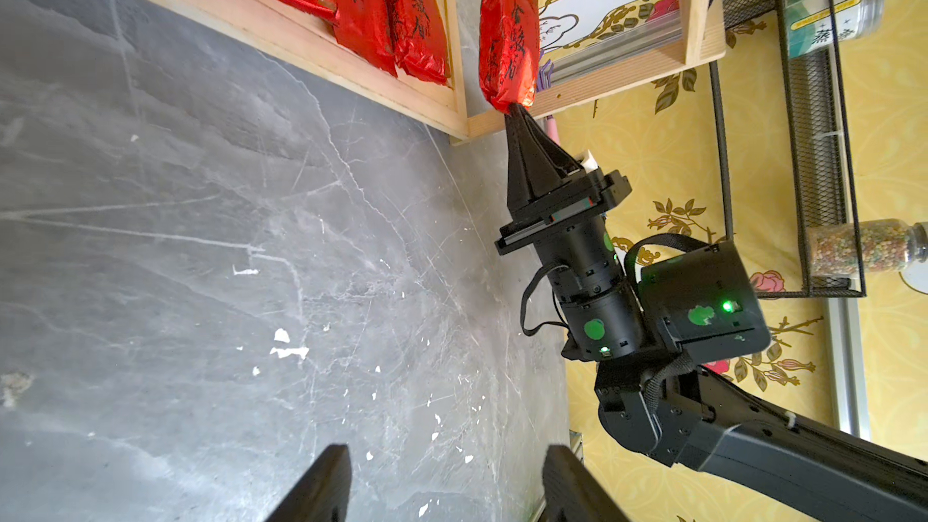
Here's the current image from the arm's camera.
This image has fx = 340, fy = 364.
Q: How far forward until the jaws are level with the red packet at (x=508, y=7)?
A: The red packet at (x=508, y=7) is 24.2 centimeters ahead.
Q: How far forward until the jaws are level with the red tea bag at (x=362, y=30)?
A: The red tea bag at (x=362, y=30) is 19.4 centimeters ahead.
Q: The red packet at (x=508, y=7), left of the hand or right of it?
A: Right, judging by the image.
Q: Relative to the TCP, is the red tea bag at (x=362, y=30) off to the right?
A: Nope.
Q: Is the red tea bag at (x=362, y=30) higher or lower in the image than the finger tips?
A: In the image, the red tea bag at (x=362, y=30) appears higher than the finger tips.
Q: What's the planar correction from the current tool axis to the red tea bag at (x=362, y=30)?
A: To center the red tea bag at (x=362, y=30) on the tool axis, the gripper moves 4.9 centimeters left and 11.8 centimeters up.
